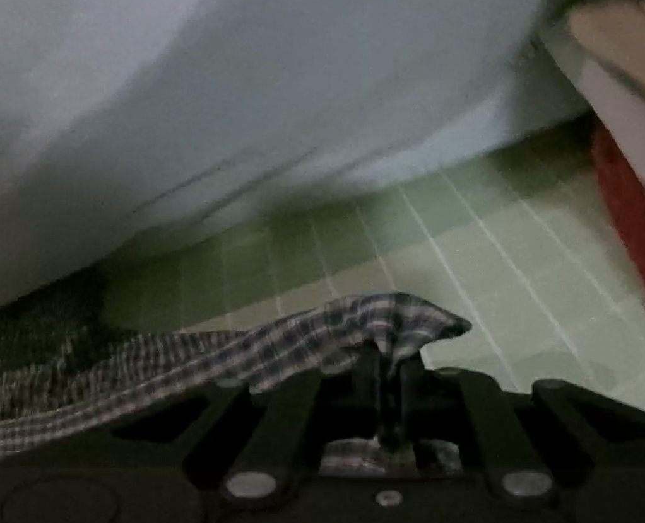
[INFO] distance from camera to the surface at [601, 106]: 23.9 cm
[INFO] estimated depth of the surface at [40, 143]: 20.7 cm
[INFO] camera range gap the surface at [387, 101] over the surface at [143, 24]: 8.6 cm
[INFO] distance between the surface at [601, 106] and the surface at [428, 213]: 14.8 cm
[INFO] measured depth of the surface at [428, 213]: 33.8 cm
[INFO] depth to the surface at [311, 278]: 32.6 cm
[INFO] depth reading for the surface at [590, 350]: 22.2 cm
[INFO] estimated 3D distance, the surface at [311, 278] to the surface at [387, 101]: 13.0 cm
